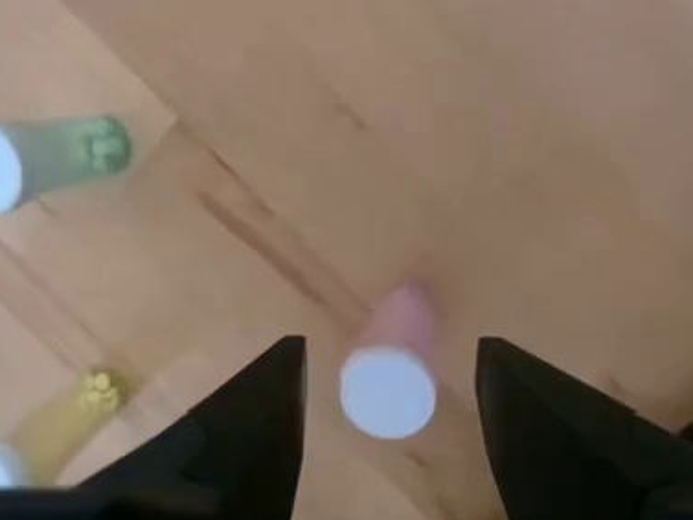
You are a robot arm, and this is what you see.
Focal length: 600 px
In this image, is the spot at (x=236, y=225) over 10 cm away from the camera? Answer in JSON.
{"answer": true}
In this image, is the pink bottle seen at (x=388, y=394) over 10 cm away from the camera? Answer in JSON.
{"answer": true}
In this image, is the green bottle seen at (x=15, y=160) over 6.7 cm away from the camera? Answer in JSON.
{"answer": true}
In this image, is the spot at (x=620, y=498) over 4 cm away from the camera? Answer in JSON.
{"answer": true}
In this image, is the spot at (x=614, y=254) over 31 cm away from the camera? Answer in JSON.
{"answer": false}
